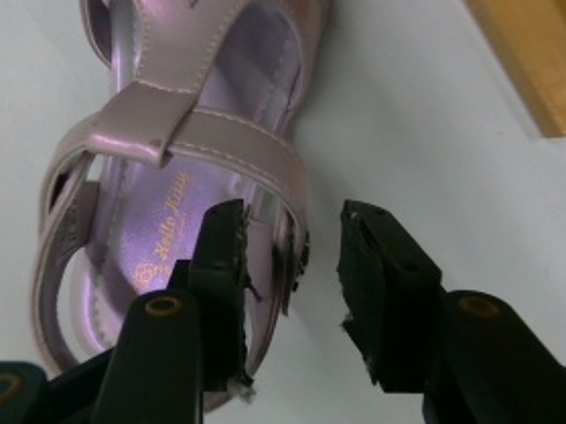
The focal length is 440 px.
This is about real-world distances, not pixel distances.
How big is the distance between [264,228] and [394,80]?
0.081 metres

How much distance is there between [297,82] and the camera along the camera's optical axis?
140 mm

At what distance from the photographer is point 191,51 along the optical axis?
0.109 metres

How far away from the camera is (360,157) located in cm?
15.9

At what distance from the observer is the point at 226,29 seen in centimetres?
11.0

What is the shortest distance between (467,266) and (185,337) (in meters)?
0.132

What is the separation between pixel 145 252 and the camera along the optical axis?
0.413ft

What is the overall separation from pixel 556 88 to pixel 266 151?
0.390 feet

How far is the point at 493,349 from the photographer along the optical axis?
0.062 m

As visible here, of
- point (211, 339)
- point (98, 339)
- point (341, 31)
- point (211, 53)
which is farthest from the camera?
point (341, 31)

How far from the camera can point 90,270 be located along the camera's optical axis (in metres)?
0.129

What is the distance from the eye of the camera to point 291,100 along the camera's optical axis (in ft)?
0.469

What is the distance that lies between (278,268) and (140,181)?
1.97 inches

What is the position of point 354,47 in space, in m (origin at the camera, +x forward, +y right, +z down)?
(0.154, 0.024, -0.057)

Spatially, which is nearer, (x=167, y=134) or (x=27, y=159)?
(x=167, y=134)

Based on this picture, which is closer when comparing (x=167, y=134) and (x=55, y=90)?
(x=167, y=134)

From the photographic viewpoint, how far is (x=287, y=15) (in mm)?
122

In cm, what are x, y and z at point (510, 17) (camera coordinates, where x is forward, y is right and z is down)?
(15.0, 7.5, -6.5)

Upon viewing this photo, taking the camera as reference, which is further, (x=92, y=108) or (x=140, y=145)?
(x=92, y=108)

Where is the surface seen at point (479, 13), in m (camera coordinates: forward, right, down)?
(0.154, 0.067, -0.068)

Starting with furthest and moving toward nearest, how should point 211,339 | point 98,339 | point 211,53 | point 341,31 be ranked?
point 341,31 → point 98,339 → point 211,53 → point 211,339

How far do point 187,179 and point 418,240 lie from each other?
0.292 feet

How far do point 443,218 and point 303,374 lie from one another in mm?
77
